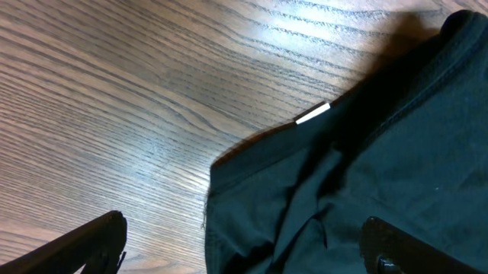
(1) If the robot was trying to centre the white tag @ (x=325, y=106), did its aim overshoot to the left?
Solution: yes
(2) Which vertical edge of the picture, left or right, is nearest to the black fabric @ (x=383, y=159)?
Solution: right
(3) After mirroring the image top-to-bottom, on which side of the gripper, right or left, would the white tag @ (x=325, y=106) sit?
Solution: right
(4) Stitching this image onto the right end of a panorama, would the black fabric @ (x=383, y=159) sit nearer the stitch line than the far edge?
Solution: no
